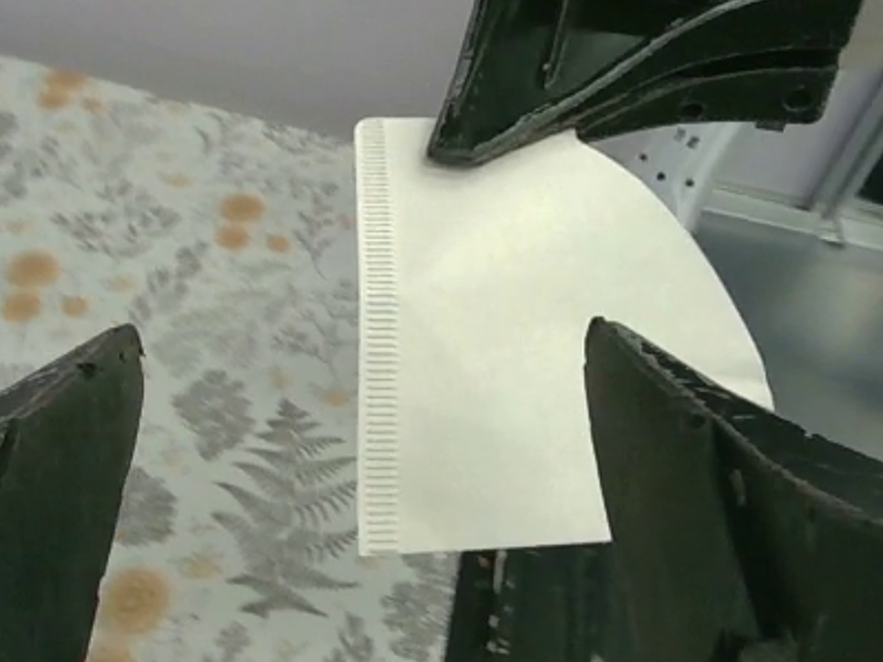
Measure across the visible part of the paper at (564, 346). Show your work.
Real size ≈ 10.0 cm
Edge pixels: (563, 137), (565, 544)
Size in the image = √((565 - 563)² + (544 - 137)²) = 407 px
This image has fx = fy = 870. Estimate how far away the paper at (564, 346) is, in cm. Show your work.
Distance from the camera = focal length · real size / size in the image = 870 · 10.0 / 407 = 21.4 cm
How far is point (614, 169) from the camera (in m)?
0.223
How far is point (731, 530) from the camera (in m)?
0.089
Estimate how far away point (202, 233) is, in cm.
73.2
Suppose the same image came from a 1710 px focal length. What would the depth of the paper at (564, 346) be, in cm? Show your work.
Distance from the camera = focal length · real size / size in the image = 1710 · 10.0 / 407 = 42.0 cm
